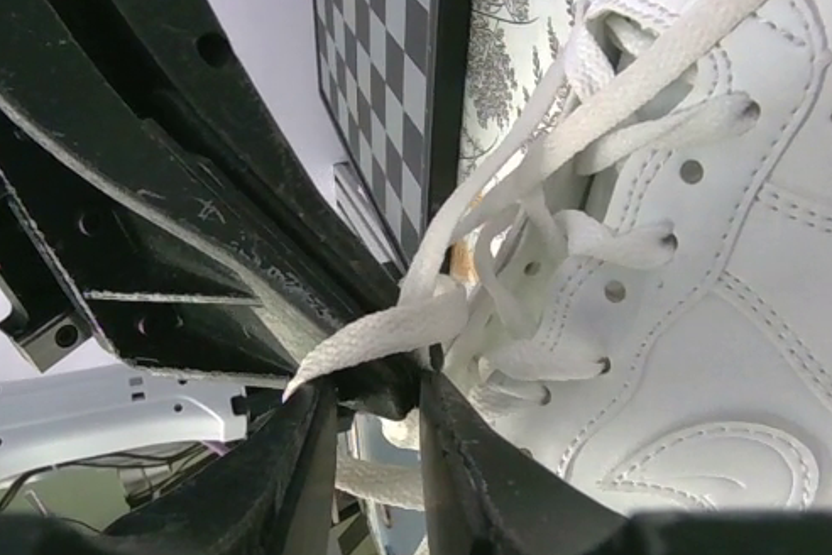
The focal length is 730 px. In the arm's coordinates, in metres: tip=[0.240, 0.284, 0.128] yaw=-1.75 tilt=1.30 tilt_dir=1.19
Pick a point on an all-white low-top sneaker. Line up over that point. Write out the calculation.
All-white low-top sneaker: at (775, 317)
Spot straight below the gripper: (376, 380)
Gap right in the picture ≈ 0.028 m
Gap up in the picture ≈ 0.024 m
Picture right, in the arm's axes = (cos(yaw), sin(yaw)) = (cos(-1.75), sin(-1.75)) = (-0.178, -0.984)
Picture up, in the arm's axes = (-sin(yaw), cos(yaw)) = (0.984, -0.178)
Move = gap right × picture right + gap up × picture up = 0.028 × (-0.178, -0.984) + 0.024 × (0.984, -0.178) = (0.019, -0.032) m
Target = tip + move = (0.240, 0.284) + (0.019, -0.032) = (0.259, 0.252) m
Length of the move = √(0.019² + (-0.032)²) = 0.037 m
Lined up to begin with (within 0.02 m)? 0.037 ≥ 0.02, so no
